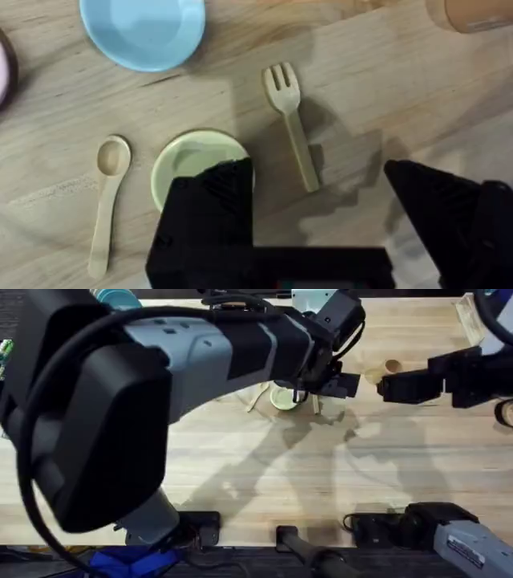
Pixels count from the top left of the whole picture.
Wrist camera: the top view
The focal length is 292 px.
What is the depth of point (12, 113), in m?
0.196
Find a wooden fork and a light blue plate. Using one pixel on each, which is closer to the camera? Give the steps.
Wooden fork: at (292, 138), depth ~ 24.8 cm
Light blue plate: at (144, 28), depth ~ 20.3 cm
Depths: 20.3 < 24.8
Closer to the camera: light blue plate
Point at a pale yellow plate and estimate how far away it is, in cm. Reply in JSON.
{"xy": [193, 161], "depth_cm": 22.4}
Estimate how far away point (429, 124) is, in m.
0.282
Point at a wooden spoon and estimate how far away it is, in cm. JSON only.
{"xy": [104, 202], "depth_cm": 21.8}
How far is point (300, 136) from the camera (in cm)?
24.8
